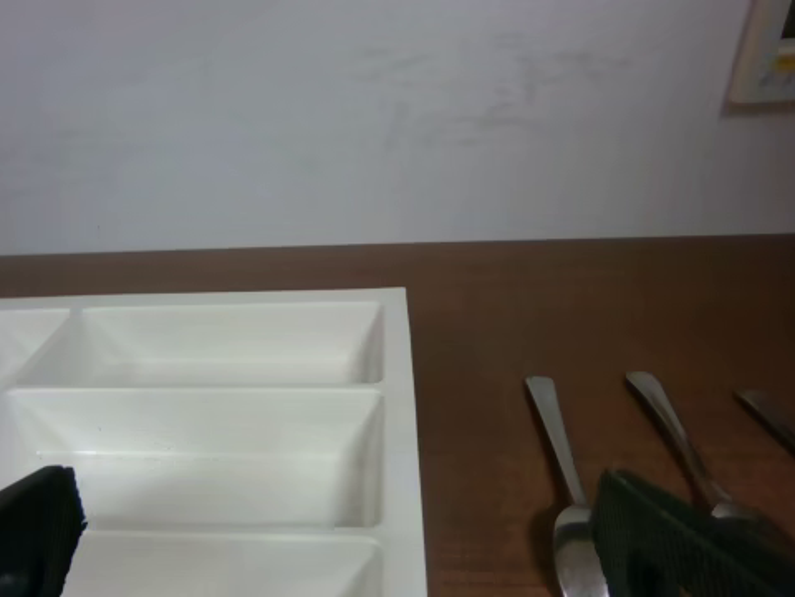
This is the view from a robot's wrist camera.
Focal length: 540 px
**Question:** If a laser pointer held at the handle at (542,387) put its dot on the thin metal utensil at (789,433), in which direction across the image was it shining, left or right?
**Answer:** Right

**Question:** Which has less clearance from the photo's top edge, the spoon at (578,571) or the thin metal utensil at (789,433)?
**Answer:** The thin metal utensil

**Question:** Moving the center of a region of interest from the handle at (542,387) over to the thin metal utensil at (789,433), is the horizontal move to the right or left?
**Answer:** Right

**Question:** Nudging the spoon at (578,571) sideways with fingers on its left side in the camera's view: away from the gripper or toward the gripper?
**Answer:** Away from the gripper

